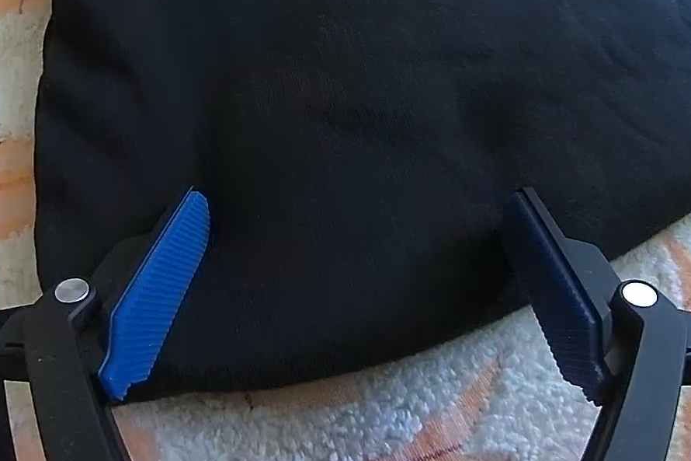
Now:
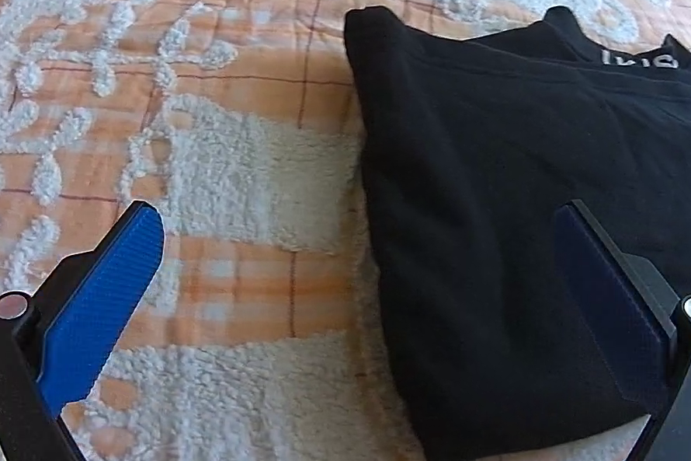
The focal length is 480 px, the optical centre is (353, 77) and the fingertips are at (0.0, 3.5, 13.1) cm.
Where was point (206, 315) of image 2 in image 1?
out of view
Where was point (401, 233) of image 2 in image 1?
[54, 97]
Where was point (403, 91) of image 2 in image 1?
out of view
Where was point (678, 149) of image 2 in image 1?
out of view
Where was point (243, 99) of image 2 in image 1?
out of view
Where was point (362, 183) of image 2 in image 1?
[49, 46]
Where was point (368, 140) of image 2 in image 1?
[53, 2]
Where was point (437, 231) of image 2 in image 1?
[101, 87]
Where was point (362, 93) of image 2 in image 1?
out of view
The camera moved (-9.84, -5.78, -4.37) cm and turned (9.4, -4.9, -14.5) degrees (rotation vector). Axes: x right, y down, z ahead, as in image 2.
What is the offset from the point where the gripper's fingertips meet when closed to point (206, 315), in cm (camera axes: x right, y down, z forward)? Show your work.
Match in image 1: out of view, so can't triangulate
Depth by eye ~ 16.3 cm
Right of the camera ~ -5.7 cm
Down from the camera ~ 9.2 cm
From the fingertips = (right, down, depth) - fingertips = (-5.7, 9.2, 16.3) - (0.0, 3.5, 13.1) = (-5.7, 5.7, 3.2) cm
Between the fingers? no
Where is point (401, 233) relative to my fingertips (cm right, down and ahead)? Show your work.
Match in image 1: (54, 97)
Lens distortion: too large to triangulate
Depth by eye ~ 17.9 cm
Right of the camera ~ 1.9 cm
Down from the camera ~ 6.1 cm
From the fingertips = (right, down, depth) - fingertips = (1.9, 6.1, 17.9) - (0.0, 3.5, 13.1) = (1.9, 2.6, 4.8) cm
Between the fingers? no
